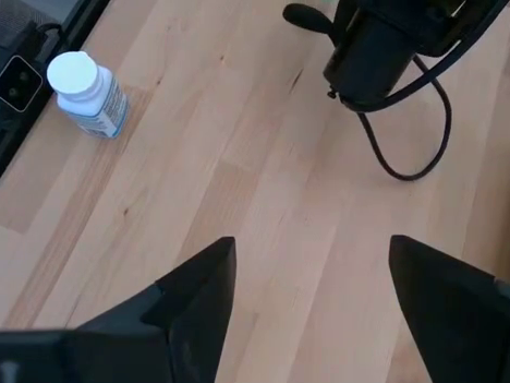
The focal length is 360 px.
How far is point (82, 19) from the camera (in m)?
0.40
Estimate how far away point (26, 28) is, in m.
0.35
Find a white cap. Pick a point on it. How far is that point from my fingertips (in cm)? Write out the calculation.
Where the fingertips would meet: at (319, 254), depth ≈ 10.9 cm
White cap: at (72, 70), depth ≈ 29.7 cm
Ahead = object depth - fingertip depth = 29.7 - 10.9 = 18.8 cm
Right of the fingertips ≈ -18.8 cm
Down from the fingertips ≈ -12.2 cm
Straight-line distance = sqrt(ahead^2 + right^2 + down^2) = sqrt(18.8^2 + (-18.8)^2 + (-12.2)^2) = 29.3 cm
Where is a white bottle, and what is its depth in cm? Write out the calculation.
Position in the image: (92, 99)
Edges: (54, 58), (121, 126)
Apparent size = sqrt((121 - 54)^2 + (126 - 58)^2) = 95 px
Real size ≈ 8.3 cm
Depth = focal length * real size / apparent size = 360 * 8.3 / 95 = 31.5 cm
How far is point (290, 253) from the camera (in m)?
0.37
